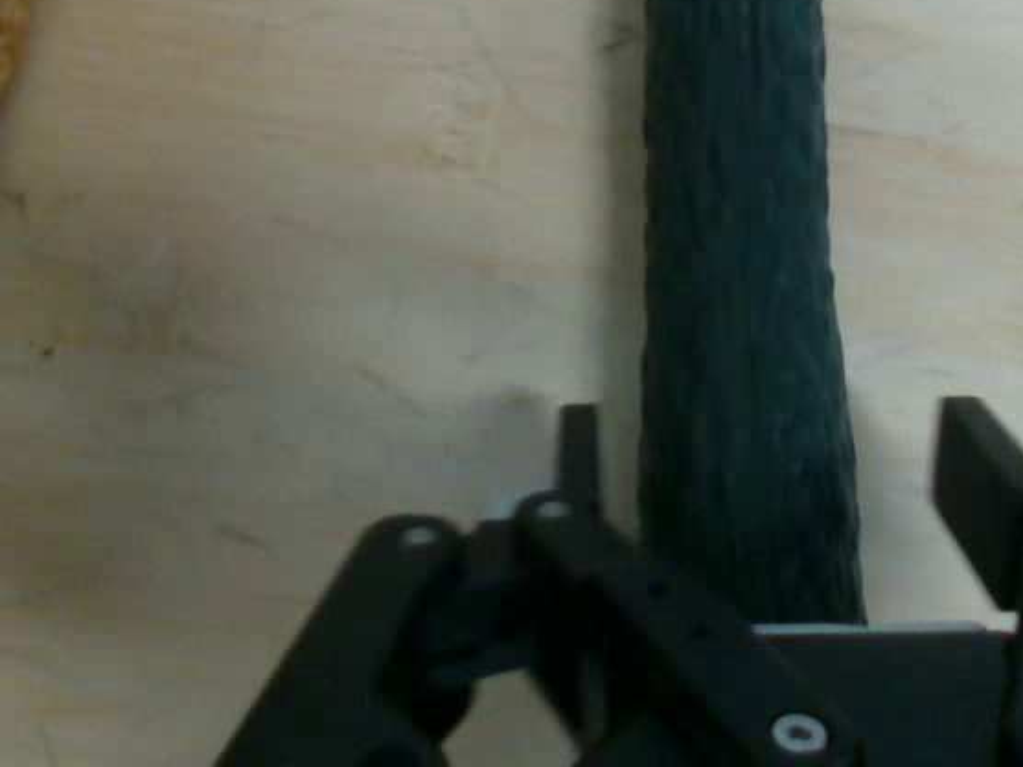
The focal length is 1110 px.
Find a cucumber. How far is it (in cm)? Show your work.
Location: (746, 482)
Edges: (646, 259), (828, 248)
Size in the image = √((828 - 646)² + (259 - 248)²) = 182 px
Physical size ≈ 3.3 cm
Distance = focal length · physical size / size in the image = 1110 · 3.3 / 182 = 20.1 cm
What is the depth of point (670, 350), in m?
0.19
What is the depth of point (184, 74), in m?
0.22
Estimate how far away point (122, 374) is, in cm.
20.1
